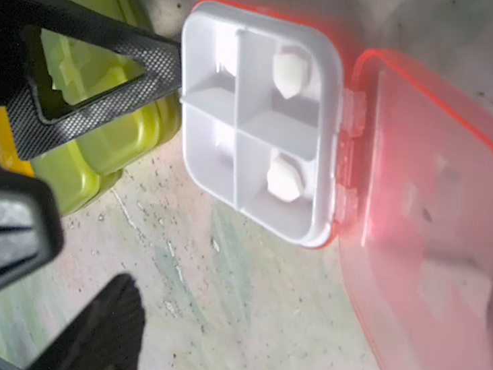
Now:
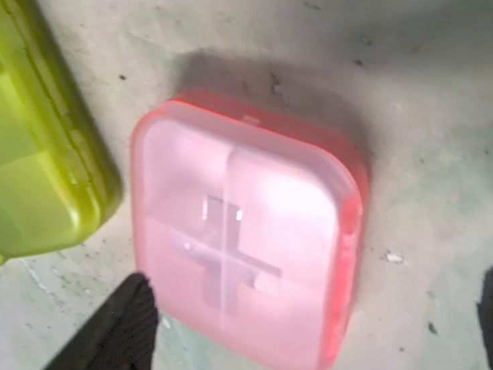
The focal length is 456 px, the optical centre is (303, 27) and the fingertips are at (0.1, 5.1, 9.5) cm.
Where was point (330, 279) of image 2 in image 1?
[323, 146]
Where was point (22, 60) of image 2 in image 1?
out of view
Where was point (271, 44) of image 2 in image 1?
out of view
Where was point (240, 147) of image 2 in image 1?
[249, 27]
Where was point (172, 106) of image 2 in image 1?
[203, 3]
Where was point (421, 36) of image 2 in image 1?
out of view
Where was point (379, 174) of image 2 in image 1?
[369, 50]
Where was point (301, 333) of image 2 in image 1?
[302, 208]
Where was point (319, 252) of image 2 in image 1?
[315, 121]
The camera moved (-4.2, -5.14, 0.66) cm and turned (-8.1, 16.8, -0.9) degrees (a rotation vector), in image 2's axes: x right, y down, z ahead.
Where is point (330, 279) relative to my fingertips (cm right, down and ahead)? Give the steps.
In image 1: (323, 146)
Lens distortion: small
Without the rotation = (323, 146) rotated by (8.1, -16.8, 0.9) degrees = (187, 81)
Shift in y = 81 − 279 = -198 px
Pixels from centre = 81 − 27 = 54 px
Depth = (focal length × move down − pixels from centre × move ahead) ÷ shift = (456 × (-5.14) − 54 × 0.66) ÷ (-198) = (-2343.84 − 35.64) ÷ (-198) = -2379.48 ÷ (-198) = 12.0 cm
Right of the camera ≈ 0.7 cm
Down from the camera ≈ 6.2 cm
Offset = (right, down, depth) − fingertips = (0.7, 6.2, 12.0) − (0.1, 5.1, 9.5) = (0.6, 1.1, 2.5) cm
Between the fingers? no
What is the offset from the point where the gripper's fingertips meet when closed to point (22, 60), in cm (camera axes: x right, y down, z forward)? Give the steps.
In image 1: out of view, so can't triangulate
Depth by eye ≈ 15.4 cm
Right of the camera = (x − centre x) × depth ÷ focal length = (22 − 303) × 15.4 ÷ 456 = -9.5 cm
Down from the camera = (y − centre y) × depth ÷ focal length = (60 − 27) × 15.4 ÷ 456 = 1.1 cm
Offset = (right, down, depth) − fingertips = (-9.5, 1.1, 15.4) − (0.1, 5.1, 9.5) = (-9.6, -4.0, 5.9) cm
Between the fingers? no
